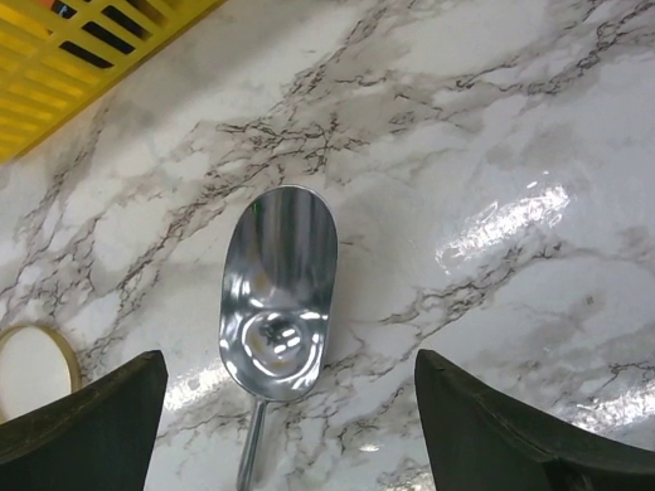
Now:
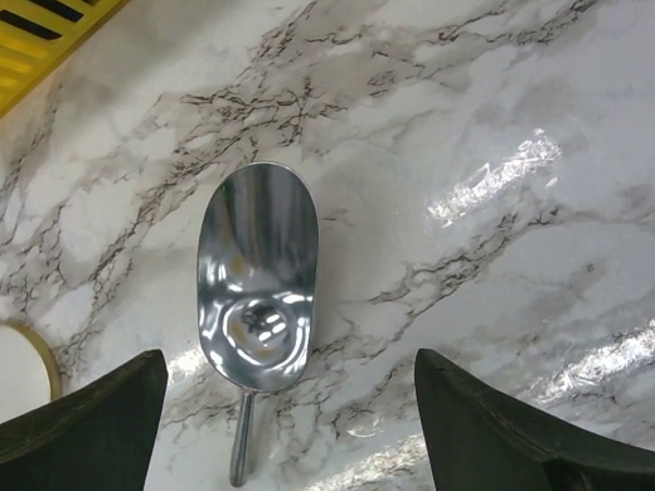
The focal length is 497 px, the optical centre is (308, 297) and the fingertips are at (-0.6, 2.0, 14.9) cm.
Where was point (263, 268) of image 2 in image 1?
[284, 286]
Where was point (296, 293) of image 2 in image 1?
[312, 311]
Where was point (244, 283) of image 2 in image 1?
[265, 299]
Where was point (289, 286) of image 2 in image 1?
[306, 304]
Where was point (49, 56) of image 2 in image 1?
[100, 82]
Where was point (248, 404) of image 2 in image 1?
[260, 413]
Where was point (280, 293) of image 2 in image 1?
[297, 310]
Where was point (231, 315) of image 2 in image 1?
[250, 326]
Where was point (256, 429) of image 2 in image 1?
[265, 440]
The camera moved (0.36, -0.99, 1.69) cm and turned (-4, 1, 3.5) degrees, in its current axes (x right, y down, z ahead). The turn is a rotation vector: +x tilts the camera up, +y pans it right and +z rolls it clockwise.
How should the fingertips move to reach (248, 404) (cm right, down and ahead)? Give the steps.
Same point in image 1: (260, 413)
Lens distortion: small
With the camera's turn undone = (260, 413) rotated by (4, -1, -3.5) degrees = (258, 380)
Disparity in y = 380 − 404 = -24 px
Pixels from centre = 380 − 297 = 83 px
Depth = (focal length × move down − pixels from centre × move ahead) / disparity = (497 × (-0.99) − 83 × 1.69) / (-24) = (-492.03 − 140.27) / (-24) = -632.3 / (-24) = 26.3 cm
Right of the camera = (x − centre x) × depth / focal length = (248 − 308) × 26.3 / 497 = -3.2 cm
Down from the camera = (y − centre y) × depth / focal length = (404 − 297) × 26.3 / 497 = 5.7 cm
From the fingertips = (right, down, depth) − fingertips = (-3.2, 5.7, 26.3) − (-0.6, 2.0, 14.9) = (-2.6, 3.7, 11.4) cm
Between the fingers? no
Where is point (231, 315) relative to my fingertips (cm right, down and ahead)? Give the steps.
Same point in image 1: (250, 326)
Lens distortion: small
With the camera's turn undone = (250, 326) rotated by (4, -1, -3.5) degrees = (242, 295)
Disparity in y = 295 − 315 = -20 px
Pixels from centre = 295 − 297 = -2 px
Depth = (focal length × move down − pixels from centre × move ahead) / disparity = (497 × (-0.99) − (-2) × 1.69) / (-20) = (-492.03 − (-3.38)) / (-20) = -488.65 / (-20) = 24.4 cm
Right of the camera = (x − centre x) × depth / focal length = (231 − 308) × 24.4 / 497 = -3.8 cm
Down from the camera = (y − centre y) × depth / focal length = (315 − 297) × 24.4 / 497 = 0.9 cm
From the fingertips = (right, down, depth) − fingertips = (-3.8, 0.9, 24.4) − (-0.6, 2.0, 14.9) = (-3.2, -1.1, 9.5) cm
Between the fingers? no
